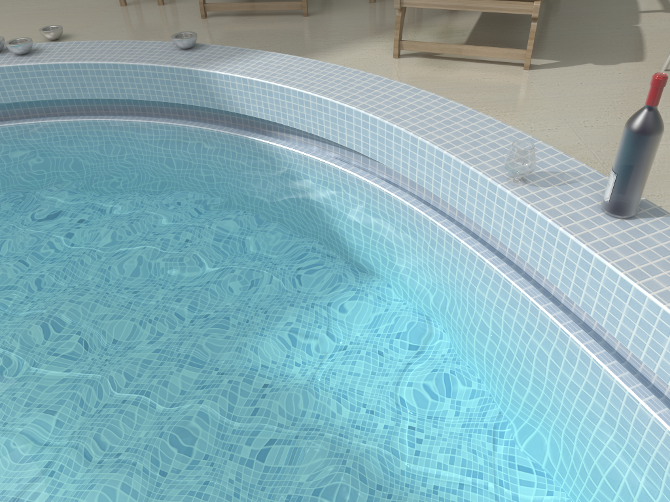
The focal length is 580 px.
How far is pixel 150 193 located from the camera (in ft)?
8.70

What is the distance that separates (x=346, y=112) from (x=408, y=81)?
54 cm

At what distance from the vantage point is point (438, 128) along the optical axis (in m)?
2.31

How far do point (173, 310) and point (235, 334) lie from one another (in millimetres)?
268

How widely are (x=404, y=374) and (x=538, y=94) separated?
1.64m

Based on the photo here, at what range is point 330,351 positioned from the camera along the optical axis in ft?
6.06

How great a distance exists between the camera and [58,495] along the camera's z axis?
149cm

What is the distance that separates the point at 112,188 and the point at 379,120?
128cm

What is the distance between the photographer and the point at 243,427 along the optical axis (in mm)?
1638

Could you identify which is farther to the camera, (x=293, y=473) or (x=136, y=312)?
(x=136, y=312)

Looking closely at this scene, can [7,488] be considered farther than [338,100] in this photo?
No

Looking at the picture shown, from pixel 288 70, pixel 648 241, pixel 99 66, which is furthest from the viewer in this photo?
pixel 99 66

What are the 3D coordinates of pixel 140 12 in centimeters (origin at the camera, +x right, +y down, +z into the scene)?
(-137, -168, 409)

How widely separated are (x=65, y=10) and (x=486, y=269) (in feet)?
12.2

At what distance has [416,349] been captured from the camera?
6.05 feet

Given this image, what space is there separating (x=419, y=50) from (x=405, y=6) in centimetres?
24

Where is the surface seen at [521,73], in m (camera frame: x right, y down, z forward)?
(0.94, -0.90, 2.93)

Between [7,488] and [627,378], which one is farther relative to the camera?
[627,378]

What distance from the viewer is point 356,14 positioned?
3848mm

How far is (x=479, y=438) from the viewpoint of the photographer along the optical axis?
1.58 meters

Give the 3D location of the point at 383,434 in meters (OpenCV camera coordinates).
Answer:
(0.13, 0.51, 1.60)

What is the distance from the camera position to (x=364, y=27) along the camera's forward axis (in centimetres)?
362

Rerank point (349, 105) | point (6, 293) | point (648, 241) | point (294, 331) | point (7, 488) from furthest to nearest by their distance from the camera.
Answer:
1. point (349, 105)
2. point (6, 293)
3. point (294, 331)
4. point (648, 241)
5. point (7, 488)
